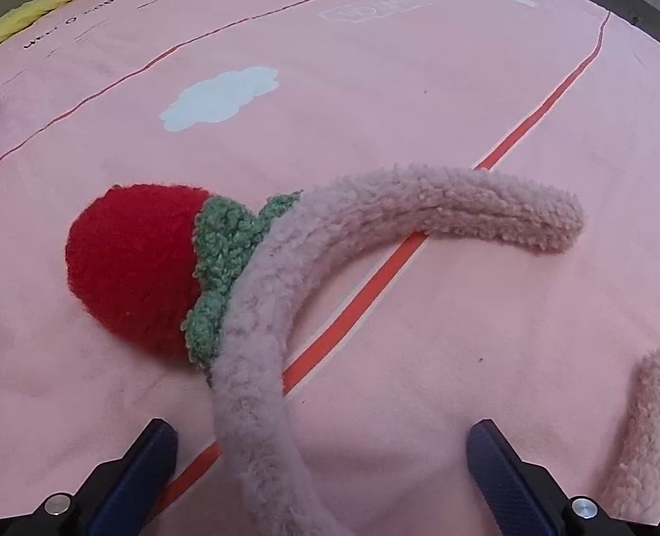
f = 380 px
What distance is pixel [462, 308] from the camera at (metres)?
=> 0.118
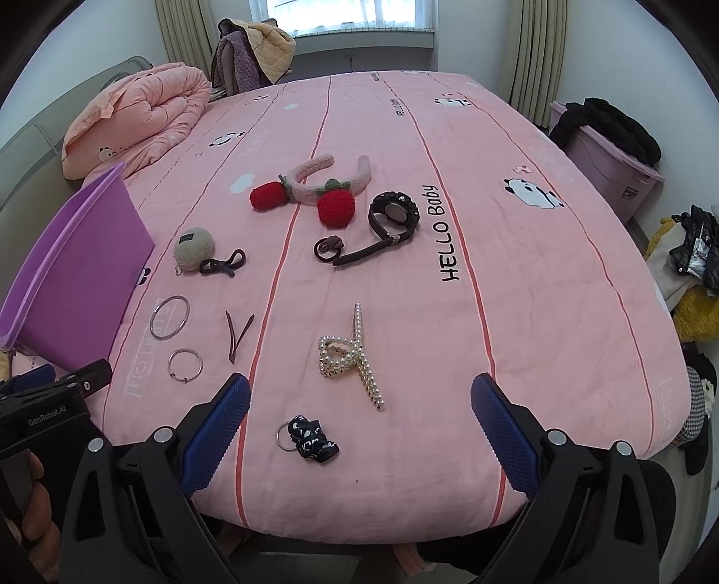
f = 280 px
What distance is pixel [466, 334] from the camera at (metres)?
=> 0.274
